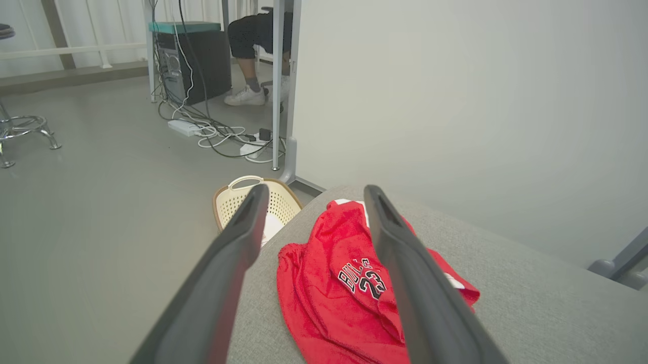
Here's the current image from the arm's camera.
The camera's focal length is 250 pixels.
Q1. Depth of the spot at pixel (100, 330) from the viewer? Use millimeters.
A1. 624 millimeters

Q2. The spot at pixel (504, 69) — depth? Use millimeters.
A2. 542 millimeters

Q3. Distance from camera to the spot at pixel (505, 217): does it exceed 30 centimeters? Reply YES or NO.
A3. YES

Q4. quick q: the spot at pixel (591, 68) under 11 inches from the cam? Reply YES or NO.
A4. NO

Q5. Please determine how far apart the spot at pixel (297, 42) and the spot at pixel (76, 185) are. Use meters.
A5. 1.188 meters

